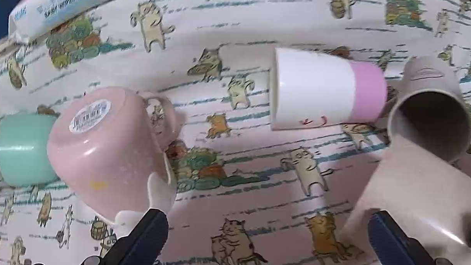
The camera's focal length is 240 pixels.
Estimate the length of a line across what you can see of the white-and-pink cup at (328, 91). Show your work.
Real size ≈ 6.7 cm
Edge pixels: (328, 54), (328, 125)
Size in the image = 125 - 54 = 71 px
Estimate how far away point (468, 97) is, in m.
0.313
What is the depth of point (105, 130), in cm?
11.9
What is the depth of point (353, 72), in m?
0.204
